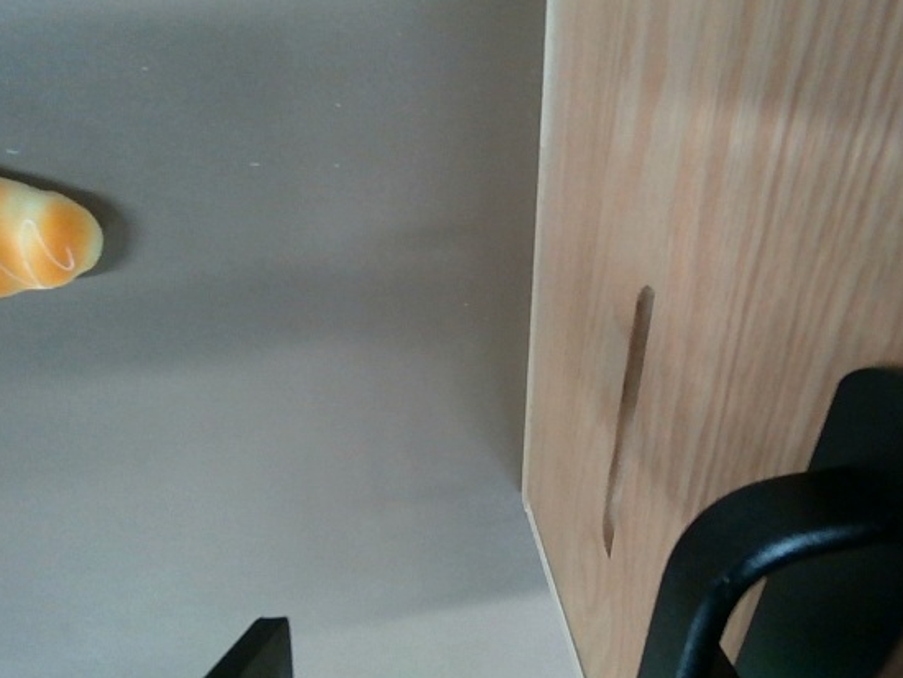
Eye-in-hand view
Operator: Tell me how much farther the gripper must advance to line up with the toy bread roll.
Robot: 127 millimeters
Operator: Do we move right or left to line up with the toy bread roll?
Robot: left
